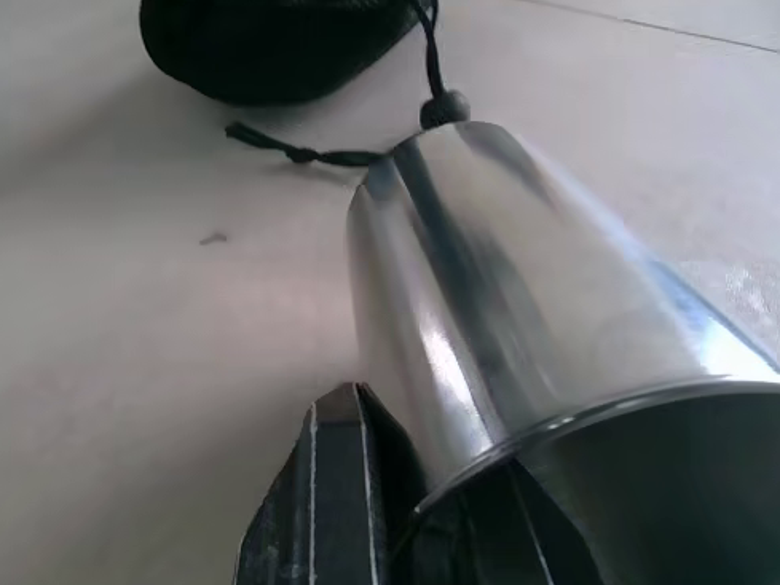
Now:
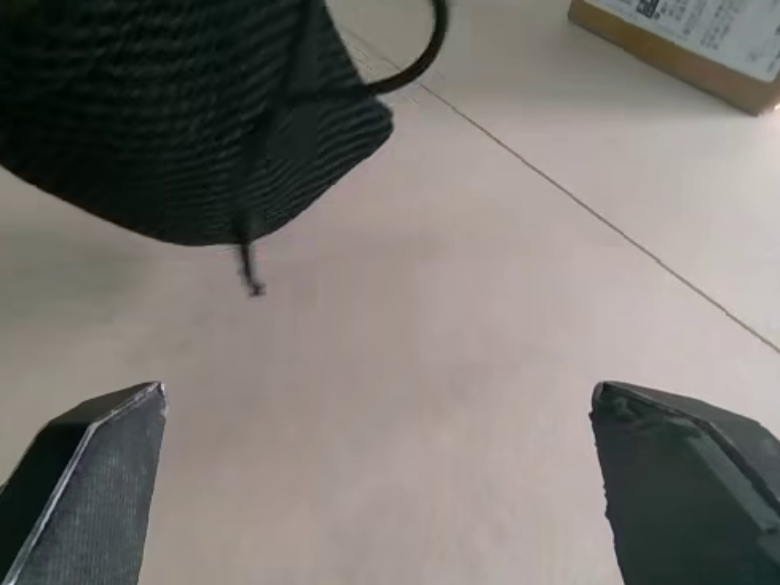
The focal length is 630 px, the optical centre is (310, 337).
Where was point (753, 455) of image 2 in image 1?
on the gripper
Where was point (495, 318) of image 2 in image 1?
[466, 78]
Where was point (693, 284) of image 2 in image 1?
[622, 20]
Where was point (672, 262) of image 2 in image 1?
[599, 12]
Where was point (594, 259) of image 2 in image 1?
[532, 26]
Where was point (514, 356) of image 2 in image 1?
[493, 95]
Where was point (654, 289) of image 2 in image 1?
[591, 31]
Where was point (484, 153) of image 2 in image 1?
out of view
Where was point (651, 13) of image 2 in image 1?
out of view
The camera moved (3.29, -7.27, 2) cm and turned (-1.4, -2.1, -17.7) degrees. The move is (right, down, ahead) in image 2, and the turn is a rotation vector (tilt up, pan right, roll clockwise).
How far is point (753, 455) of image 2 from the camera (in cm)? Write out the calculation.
In image 1: it moves with the camera, so can't triangulate
Depth ≈ 6.8 cm
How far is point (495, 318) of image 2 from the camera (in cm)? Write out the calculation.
In image 1: (466, 78)
Lens distortion: small
With the camera's turn undone = (466, 78) rotated by (1.4, 2.1, 17.7) degrees = (568, 122)
Parallax in y = 122 − 318 = -196 px
Pixels from centre = 122 − 337 = -215 px
Depth = (focal length × move down − pixels from centre × move ahead) ÷ parallax = (630 × (-7.27) − (-215) × 2) ÷ (-196) = (-4580.1 − (-430)) ÷ (-196) = -4150.1 ÷ (-196) = 21.2 cm
